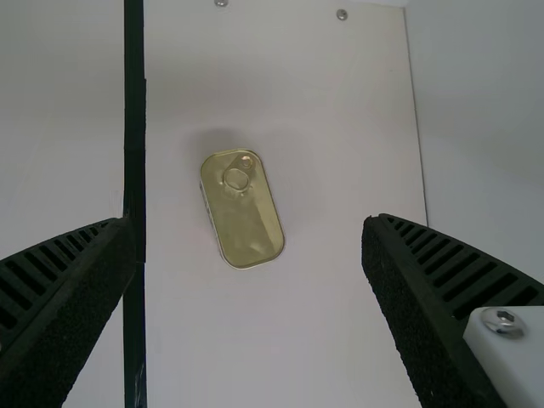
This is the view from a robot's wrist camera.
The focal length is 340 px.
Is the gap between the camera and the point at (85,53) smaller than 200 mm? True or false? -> false
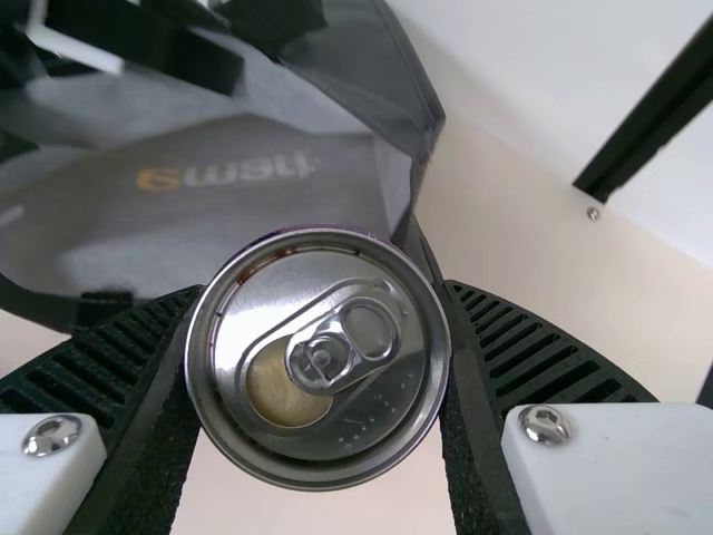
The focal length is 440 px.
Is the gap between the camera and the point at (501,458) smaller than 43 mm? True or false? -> false
